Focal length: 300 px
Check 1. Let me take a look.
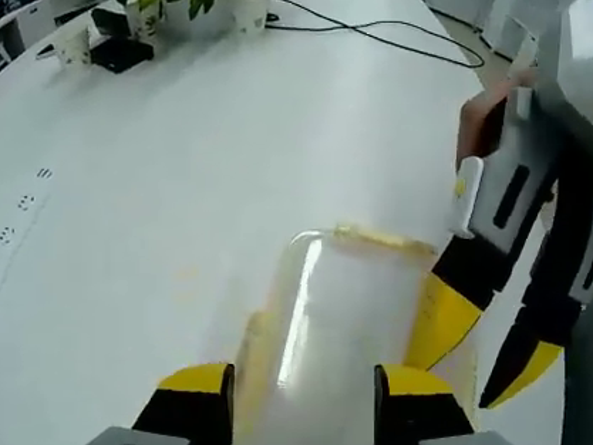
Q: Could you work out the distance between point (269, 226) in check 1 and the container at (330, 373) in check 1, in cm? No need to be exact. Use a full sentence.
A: From point (269, 226) in check 1 to the container at (330, 373) in check 1 it is 12 cm.
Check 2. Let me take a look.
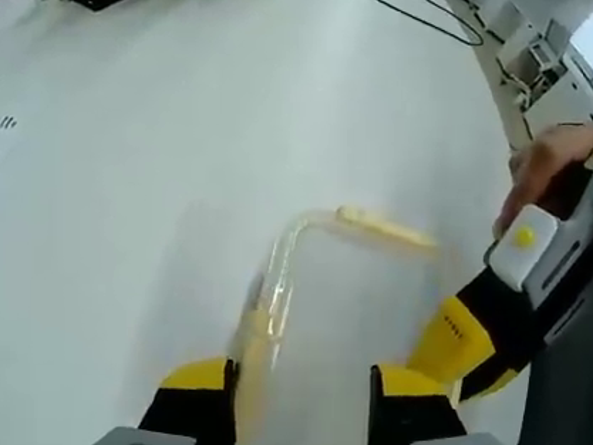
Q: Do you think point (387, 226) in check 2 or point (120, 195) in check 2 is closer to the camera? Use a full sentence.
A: The nearer to the camera, of point (387, 226) in check 2 and point (120, 195) in check 2, is point (120, 195) in check 2.
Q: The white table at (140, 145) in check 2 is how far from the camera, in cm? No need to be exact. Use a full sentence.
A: As far as I can tell, the white table at (140, 145) in check 2 is 21 cm from the camera.
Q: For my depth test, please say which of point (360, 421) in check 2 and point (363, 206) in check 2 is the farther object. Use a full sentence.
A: For point (360, 421) in check 2 versus point (363, 206) in check 2, the deeper object is point (363, 206) in check 2.
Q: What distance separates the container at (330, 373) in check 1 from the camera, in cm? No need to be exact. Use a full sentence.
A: Seen from the camera, the container at (330, 373) in check 1 lies at a depth of 19 cm.
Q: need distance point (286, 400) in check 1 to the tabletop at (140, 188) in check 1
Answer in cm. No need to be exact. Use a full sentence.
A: The 3D distance between point (286, 400) in check 1 and the tabletop at (140, 188) in check 1 comes to 22 cm.
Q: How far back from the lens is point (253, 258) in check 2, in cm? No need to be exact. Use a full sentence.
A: Point (253, 258) in check 2 lies at roughly 20 cm from the camera.
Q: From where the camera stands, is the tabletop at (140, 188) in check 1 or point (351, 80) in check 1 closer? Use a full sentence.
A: When the tabletop at (140, 188) in check 1 and point (351, 80) in check 1 are compared by distance to the camera, the closer is the tabletop at (140, 188) in check 1.
